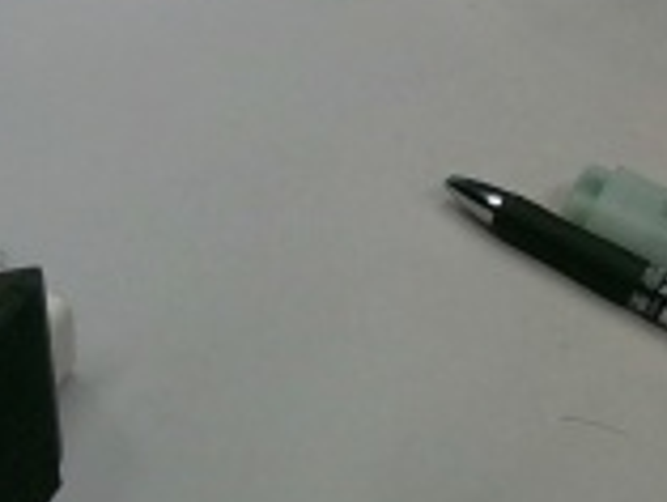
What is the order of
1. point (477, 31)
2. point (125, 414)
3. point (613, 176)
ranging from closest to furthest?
point (125, 414) < point (613, 176) < point (477, 31)

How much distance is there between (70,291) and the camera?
20.2cm

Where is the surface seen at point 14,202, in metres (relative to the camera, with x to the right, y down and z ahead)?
(-0.075, -0.012, 0.219)

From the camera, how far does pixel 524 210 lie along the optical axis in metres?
0.229

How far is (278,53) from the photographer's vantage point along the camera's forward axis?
0.916 feet

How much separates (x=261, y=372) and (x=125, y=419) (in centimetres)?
2.9

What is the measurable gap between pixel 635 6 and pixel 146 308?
0.227 metres

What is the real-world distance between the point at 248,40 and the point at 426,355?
127 mm

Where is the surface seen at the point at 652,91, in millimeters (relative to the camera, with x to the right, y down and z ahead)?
(104, -52, 295)

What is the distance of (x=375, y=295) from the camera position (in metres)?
0.213

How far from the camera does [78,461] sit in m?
0.173

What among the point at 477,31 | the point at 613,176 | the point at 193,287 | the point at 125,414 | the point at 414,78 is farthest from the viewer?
the point at 477,31

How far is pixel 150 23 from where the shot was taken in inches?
11.11

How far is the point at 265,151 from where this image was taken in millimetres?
246

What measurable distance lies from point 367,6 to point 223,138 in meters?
0.090

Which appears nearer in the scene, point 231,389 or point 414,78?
point 231,389

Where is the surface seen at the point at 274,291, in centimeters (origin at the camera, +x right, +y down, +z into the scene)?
(-1.3, 0.9, 21.0)

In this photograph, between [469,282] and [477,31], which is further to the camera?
[477,31]

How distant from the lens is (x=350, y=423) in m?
0.187

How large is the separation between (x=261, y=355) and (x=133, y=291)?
3.3cm

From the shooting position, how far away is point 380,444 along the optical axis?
184 mm
